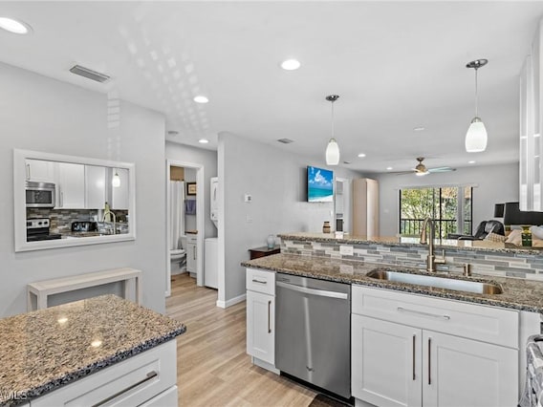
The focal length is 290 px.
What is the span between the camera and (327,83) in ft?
8.32

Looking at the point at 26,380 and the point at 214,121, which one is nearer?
the point at 26,380

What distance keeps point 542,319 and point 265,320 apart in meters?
1.74

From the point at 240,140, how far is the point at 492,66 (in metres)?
3.03

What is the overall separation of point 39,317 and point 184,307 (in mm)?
2941

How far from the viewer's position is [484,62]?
84.7 inches

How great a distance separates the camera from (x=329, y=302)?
2.12 m

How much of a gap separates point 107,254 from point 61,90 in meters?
1.50

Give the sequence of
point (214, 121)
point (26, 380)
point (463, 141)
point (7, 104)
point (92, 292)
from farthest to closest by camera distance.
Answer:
point (463, 141)
point (214, 121)
point (92, 292)
point (7, 104)
point (26, 380)

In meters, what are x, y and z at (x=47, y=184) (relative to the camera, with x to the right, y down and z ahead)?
(-1.86, -0.15, 2.41)

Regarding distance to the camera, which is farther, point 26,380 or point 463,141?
point 463,141

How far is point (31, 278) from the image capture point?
2.29 meters

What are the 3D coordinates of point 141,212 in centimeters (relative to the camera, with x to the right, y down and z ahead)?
(-137, 10, 308)

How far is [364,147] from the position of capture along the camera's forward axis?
5324 mm

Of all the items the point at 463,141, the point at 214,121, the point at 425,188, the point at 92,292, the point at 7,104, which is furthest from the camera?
the point at 425,188

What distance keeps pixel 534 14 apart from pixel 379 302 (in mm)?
1839

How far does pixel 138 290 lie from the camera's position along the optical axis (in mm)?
2798

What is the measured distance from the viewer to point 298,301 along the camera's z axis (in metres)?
2.25

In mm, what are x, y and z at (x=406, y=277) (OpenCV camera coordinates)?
(1048, 575, 2298)

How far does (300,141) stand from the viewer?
481 cm

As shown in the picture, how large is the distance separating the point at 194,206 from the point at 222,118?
114 inches

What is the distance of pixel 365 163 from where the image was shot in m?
7.34

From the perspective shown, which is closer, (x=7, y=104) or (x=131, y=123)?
(x=7, y=104)
